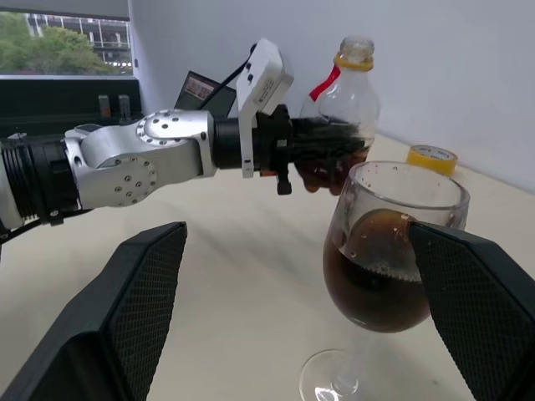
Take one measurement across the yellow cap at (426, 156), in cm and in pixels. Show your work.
True size ≈ 8.5 cm
Edges: (409, 151), (455, 165)
Size in the image = √((455 - 409)² + (165 - 151)²) = 48 px
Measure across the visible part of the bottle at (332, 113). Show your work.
True size ≈ 6.6 cm
Edges: (302, 107), (376, 122)
Size in the image = √((376 - 302)² + (122 - 107)²) = 76 px
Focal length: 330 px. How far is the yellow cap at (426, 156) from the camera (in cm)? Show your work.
Depth = focal length × true size / size in the image = 330 × 8.5 / 48 = 58.4 cm
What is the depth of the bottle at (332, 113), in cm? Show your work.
Depth = focal length × true size / size in the image = 330 × 6.6 / 76 = 28.7 cm
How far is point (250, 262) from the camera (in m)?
0.372
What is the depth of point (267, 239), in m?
0.412
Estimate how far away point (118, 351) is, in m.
0.060
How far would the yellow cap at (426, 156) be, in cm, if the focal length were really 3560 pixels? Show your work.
Depth = focal length × true size / size in the image = 3560 × 8.5 / 48 = 630.4 cm
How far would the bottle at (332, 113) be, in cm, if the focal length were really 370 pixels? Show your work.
Depth = focal length × true size / size in the image = 370 × 6.6 / 76 = 32.1 cm
